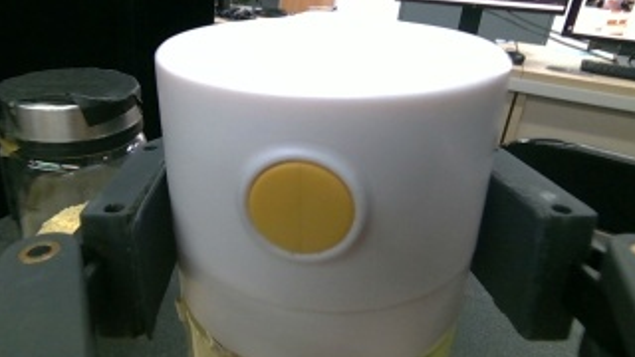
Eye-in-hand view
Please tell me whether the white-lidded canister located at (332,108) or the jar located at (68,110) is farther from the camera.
The jar.
